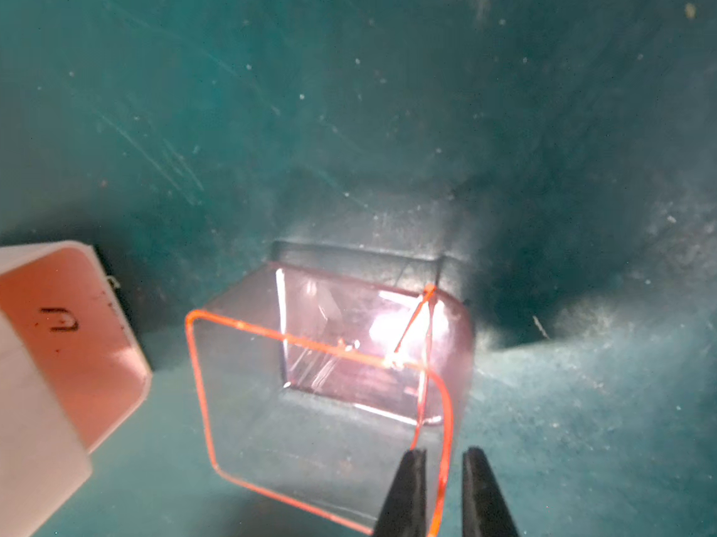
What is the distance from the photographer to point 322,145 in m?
0.105

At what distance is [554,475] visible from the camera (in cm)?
12.4

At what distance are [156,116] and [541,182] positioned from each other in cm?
9.9

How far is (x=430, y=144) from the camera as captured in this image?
9.5 centimetres

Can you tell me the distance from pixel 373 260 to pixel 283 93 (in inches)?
1.74

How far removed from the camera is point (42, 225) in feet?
0.489

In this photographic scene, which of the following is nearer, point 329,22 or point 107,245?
point 329,22

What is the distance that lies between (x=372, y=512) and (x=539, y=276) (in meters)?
0.106

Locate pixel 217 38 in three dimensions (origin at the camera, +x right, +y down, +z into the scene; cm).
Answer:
(-3.2, -5.0, 10.2)

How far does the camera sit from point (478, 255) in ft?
0.335

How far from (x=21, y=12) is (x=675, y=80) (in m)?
0.155

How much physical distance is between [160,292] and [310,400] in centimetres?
5.7

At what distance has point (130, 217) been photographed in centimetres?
13.5

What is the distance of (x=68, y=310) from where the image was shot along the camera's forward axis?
0.147 metres

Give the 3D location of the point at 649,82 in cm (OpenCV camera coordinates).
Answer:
(5.8, -3.5, 7.4)

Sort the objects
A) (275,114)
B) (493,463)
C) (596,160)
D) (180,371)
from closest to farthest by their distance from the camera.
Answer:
(596,160)
(275,114)
(493,463)
(180,371)

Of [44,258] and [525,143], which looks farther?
[44,258]

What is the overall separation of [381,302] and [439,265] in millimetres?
20

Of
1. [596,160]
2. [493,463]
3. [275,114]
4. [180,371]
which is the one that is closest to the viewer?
[596,160]

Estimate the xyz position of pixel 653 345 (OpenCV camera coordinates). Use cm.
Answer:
(7.4, 1.8, 9.6)

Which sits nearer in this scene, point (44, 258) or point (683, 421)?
point (683, 421)

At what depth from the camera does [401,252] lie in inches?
4.30

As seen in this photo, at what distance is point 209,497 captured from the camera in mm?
187
